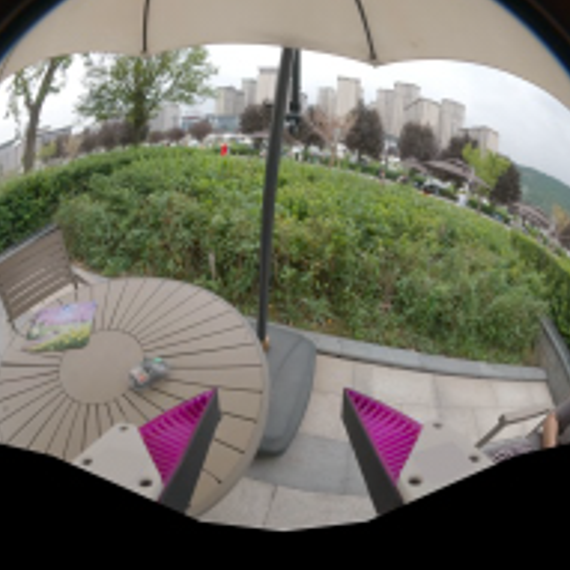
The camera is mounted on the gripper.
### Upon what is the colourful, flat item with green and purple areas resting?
It is resting on the round table.

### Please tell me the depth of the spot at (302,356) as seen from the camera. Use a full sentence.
The camera is separated from the spot at (302,356) by 157.3 centimeters.

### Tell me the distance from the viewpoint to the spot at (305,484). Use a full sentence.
The image puts the spot at (305,484) at a depth of 98.4 centimeters.

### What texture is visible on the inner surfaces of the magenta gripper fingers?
Ridged, with parallel lines

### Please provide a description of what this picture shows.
The picture shows an outdoor patio viewed from above a two-fingered gripper, with a round table, chairs and a parasol in front of green bushes, and trees and tall buildings in the background.

